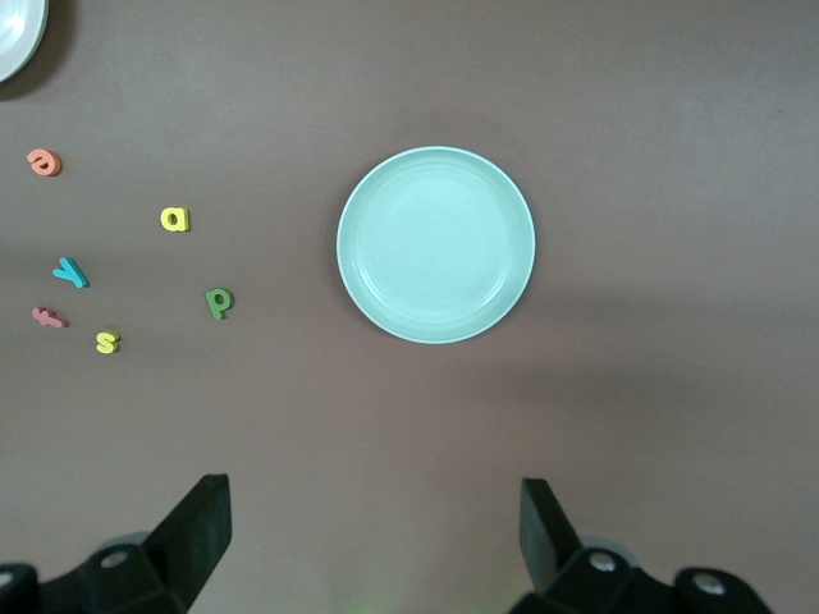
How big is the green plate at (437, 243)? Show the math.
Physical span: about 19.8 cm
Edge pixels: (337, 244), (534, 244)
Span in the image = 534 - 337 = 197 px
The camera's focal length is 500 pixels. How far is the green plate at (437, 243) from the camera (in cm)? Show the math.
Distance = focal length * physical span / span in the image = 500 * 19.8 / 197 = 50.3 cm
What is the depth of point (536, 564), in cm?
12.9
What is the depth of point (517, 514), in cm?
60.6
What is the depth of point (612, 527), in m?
0.61
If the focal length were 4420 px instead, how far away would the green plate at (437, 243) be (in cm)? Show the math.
Distance = focal length * physical span / span in the image = 4420 * 19.8 / 197 = 444.2 cm
